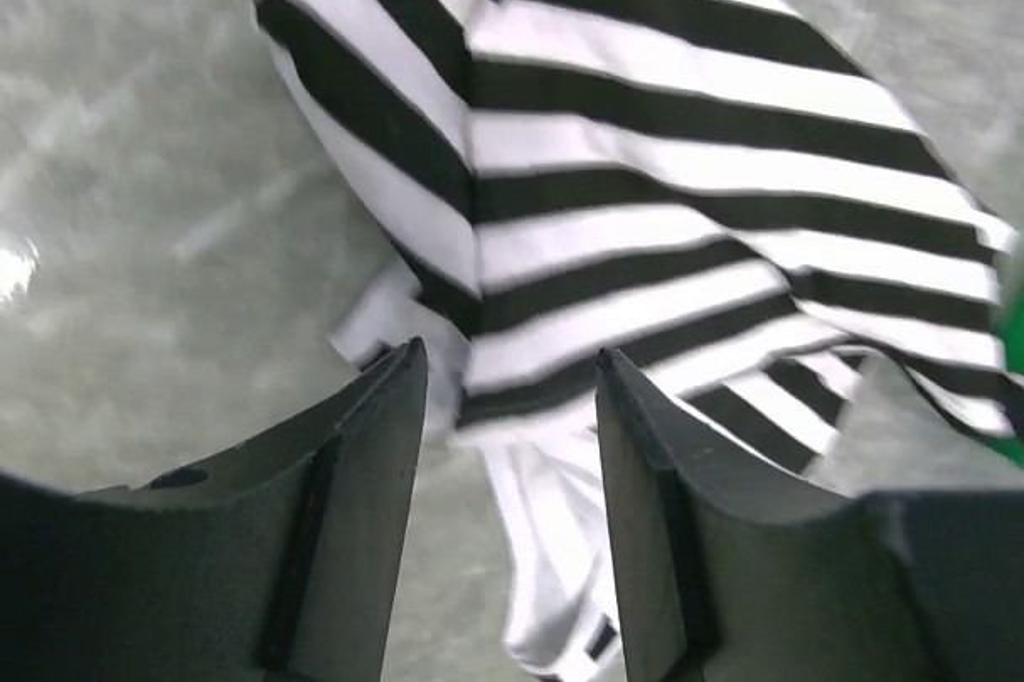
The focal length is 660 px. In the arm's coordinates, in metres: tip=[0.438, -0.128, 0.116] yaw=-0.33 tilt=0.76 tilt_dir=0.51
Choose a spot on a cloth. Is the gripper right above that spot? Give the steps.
Cloth: at (603, 147)
Where the gripper would land: (366, 249)
Offset right in the picture ≈ 0.094 m
Offset up in the picture ≈ 0.030 m
Picture right, in the arm's axes = (cos(yaw), sin(yaw)) = (cos(-0.33), sin(-0.33)) = (0.946, -0.324)
Picture up, in the arm's axes = (-sin(yaw), cos(yaw)) = (0.324, 0.946)
Move = offset right * picture right + offset up * picture up = 0.094 * (0.946, -0.324) + 0.030 * (0.324, 0.946) = (0.099, -0.002) m
New position = tip + move = (0.438, -0.128) + (0.099, -0.002) = (0.537, -0.130) m
Length of the move = sqrt(0.099^2 + (-0.002)^2) = 0.099 m
Lined up (within 0.02 m)? 0.099 >= 0.02, so no
